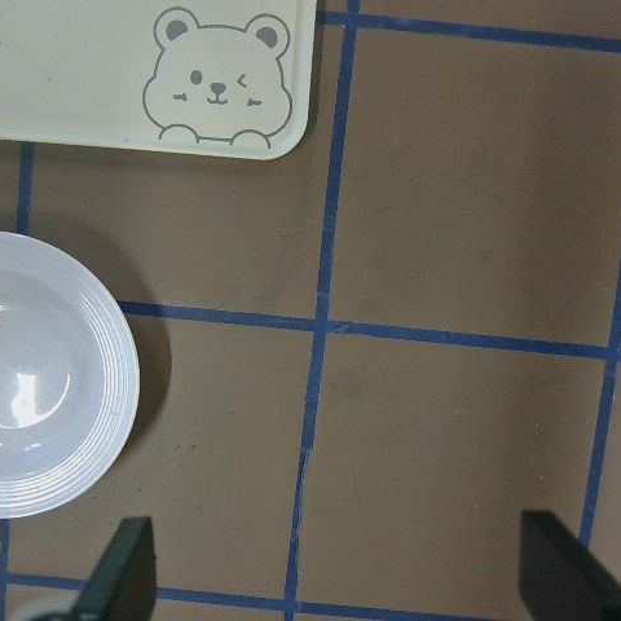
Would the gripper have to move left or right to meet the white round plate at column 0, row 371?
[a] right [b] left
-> b
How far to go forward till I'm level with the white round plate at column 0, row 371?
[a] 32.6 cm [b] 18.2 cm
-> a
